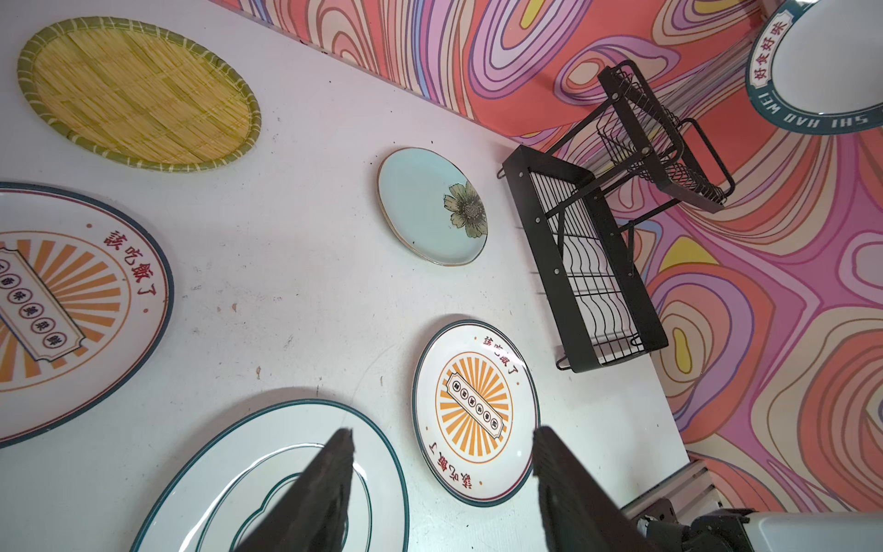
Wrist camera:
**Question:** Set the gripper width for the pale green flower plate at x=430, y=202: how wide is it?
**Answer:** 197 millimetres

**Question:** As seen in the photo, which lies farther from the camera: the Chinese-character plate at x=476, y=409 or the pale green flower plate at x=430, y=202?
**Answer:** The pale green flower plate

**Question:** Can you tell how far the black dish rack is from the camera?
**Answer:** 621 millimetres

